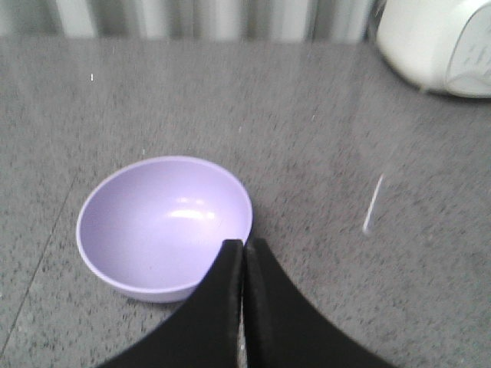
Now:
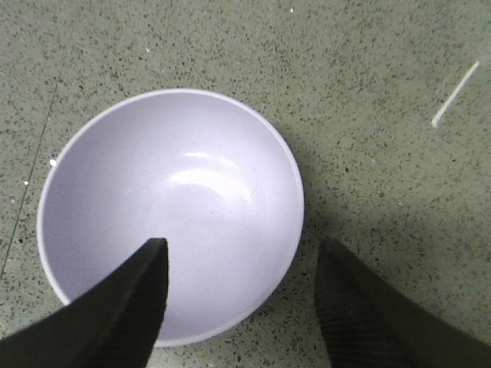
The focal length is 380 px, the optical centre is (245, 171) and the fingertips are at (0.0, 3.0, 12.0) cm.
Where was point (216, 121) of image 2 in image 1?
[195, 177]
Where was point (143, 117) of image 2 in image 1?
[146, 176]
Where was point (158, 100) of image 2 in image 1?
[157, 164]
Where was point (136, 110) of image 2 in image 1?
[142, 171]
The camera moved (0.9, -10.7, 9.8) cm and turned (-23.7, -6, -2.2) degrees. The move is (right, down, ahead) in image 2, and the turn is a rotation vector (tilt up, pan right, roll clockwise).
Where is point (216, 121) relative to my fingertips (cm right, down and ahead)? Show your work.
In image 1: (195, 177)
Lens distortion: small
With the camera's turn undone = (195, 177) rotated by (23.7, 6, 2.2) degrees = (236, 11)
Disparity in y = 11 − 121 = -110 px
Pixels from centre = 11 − 171 = -160 px
Depth = (focal length × move down − pixels from centre × move ahead) ÷ disparity = (380 × (-10.7) − (-160) × 9.8) ÷ (-110) = (-4066 − (-1568)) ÷ (-110) = -2498 ÷ (-110) = 22.7 cm
Right of the camera = (x − centre x) × depth ÷ focal length = (216 − 245) × 22.7 ÷ 380 = -1.7 cm
Down from the camera = (y − centre y) × depth ÷ focal length = (121 − 171) × 22.7 ÷ 380 = -3.0 cm
Offset = (right, down, depth) − fingertips = (-1.7, -3.0, 22.7) − (0.0, 3.0, 12.0) = (-1.7, -6.0, 10.7) cm
Would closing now pinch that exact spot? no
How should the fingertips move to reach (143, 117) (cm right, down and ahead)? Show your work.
In image 1: (146, 176)
Lens distortion: small
With the camera's turn undone = (146, 176) rotated by (23.7, 6, 2.2) degrees = (184, 8)
Disparity in y = 8 − 117 = -109 px
Pixels from centre = 8 − 171 = -163 px
Depth = (focal length × move down − pixels from centre × move ahead) ÷ disparity = (380 × (-10.7) − (-163) × 9.8) ÷ (-109) = (-4066 − (-1597.4)) ÷ (-109) = -2468.6 ÷ (-109) = 22.6 cm
Right of the camera = (x − centre x) × depth ÷ focal length = (143 − 245) × 22.6 ÷ 380 = -6.1 cm
Down from the camera = (y − centre y) × depth ÷ focal length = (117 − 171) × 22.6 ÷ 380 = -3.2 cm
Offset = (right, down, depth) − fingertips = (-6.1, -3.2, 22.6) − (0.0, 3.0, 12.0) = (-6.1, -6.2, 10.6) cm
Would closing now pinch that exact spot? no
